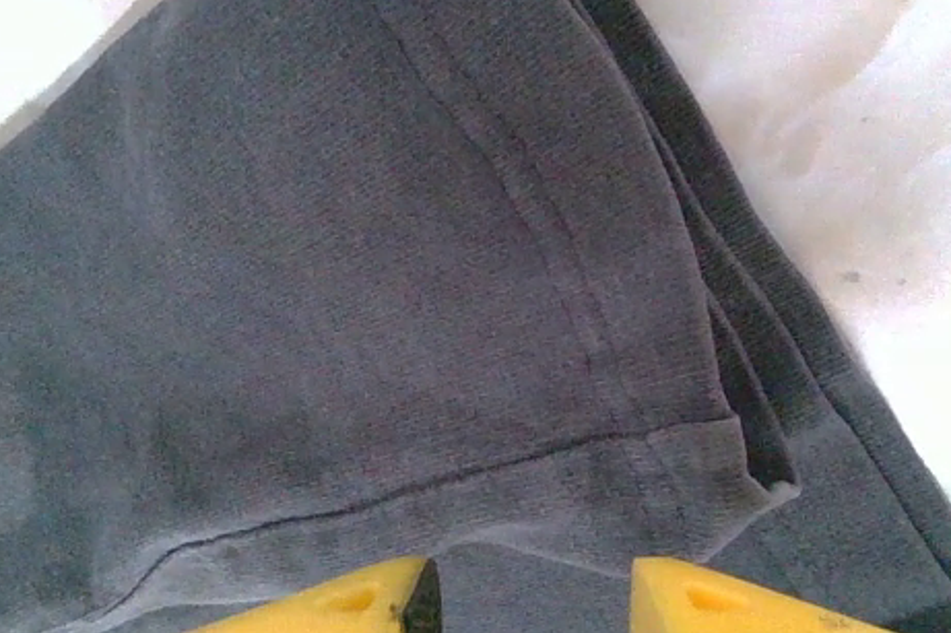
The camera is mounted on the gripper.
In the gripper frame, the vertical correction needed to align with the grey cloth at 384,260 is 0.8 in up.
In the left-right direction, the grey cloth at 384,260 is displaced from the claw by 0.9 in left.
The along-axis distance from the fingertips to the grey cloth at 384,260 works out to 1.9 in.
